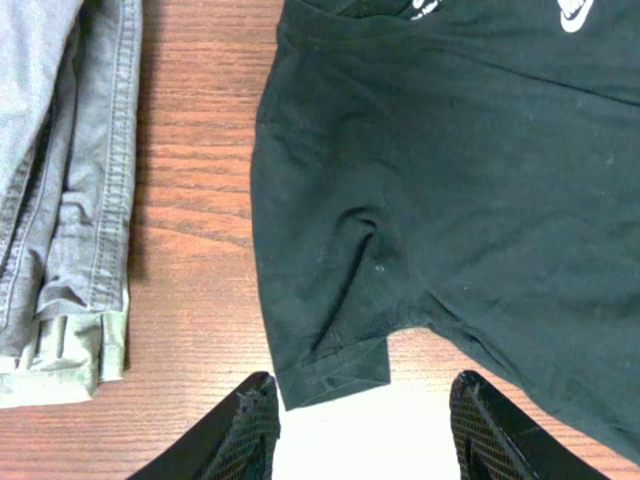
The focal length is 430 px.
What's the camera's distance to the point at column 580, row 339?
about 0.268 m
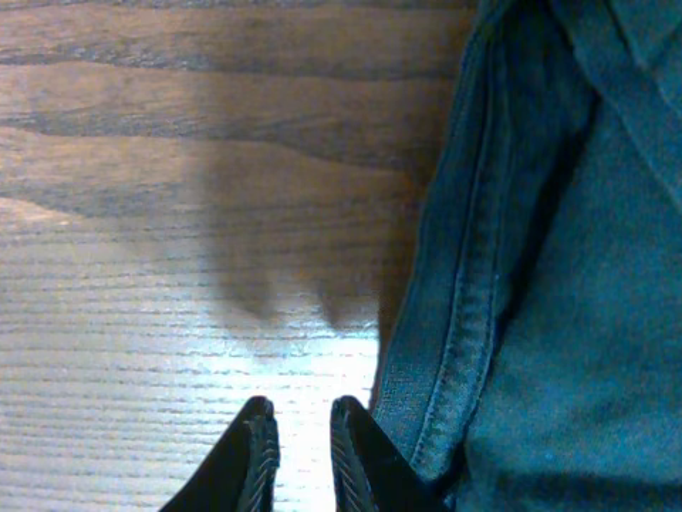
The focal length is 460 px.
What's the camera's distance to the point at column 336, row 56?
about 0.101 m
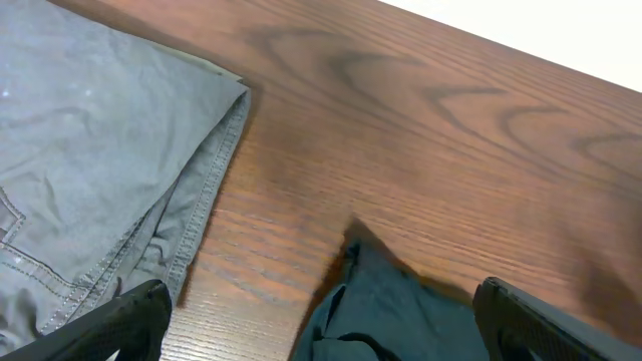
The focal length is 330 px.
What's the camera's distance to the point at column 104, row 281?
about 0.227 m
